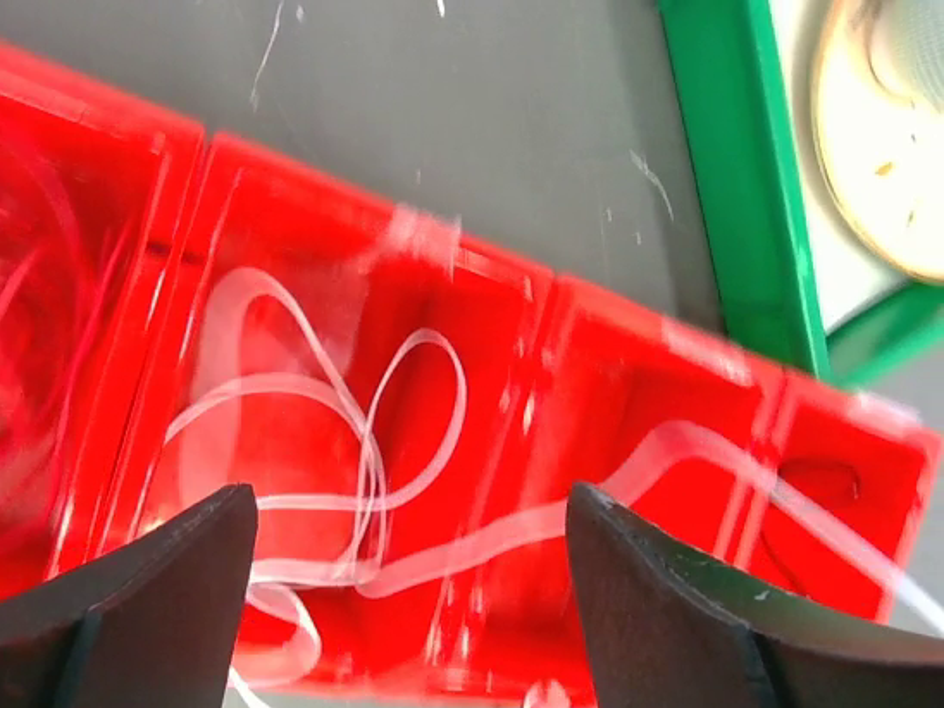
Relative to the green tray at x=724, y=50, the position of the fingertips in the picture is lower.
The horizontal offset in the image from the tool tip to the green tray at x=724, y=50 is 13.9 centimeters right.
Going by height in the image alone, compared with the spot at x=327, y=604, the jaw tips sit higher.
